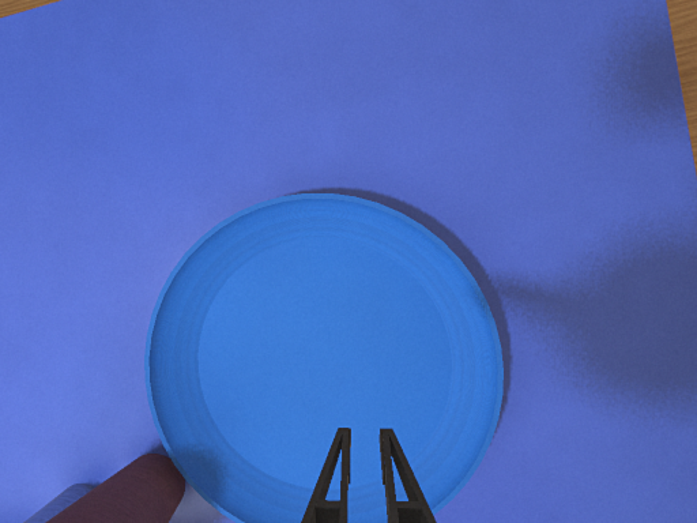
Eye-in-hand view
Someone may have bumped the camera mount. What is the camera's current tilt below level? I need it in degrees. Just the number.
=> 84
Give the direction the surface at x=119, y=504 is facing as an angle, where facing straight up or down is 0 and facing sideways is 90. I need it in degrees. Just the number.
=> 84
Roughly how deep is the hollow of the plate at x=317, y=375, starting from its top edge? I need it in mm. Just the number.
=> 21
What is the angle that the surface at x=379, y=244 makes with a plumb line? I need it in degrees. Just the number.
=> 64
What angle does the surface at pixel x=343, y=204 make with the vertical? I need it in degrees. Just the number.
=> 43
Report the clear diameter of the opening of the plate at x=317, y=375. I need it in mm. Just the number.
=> 247
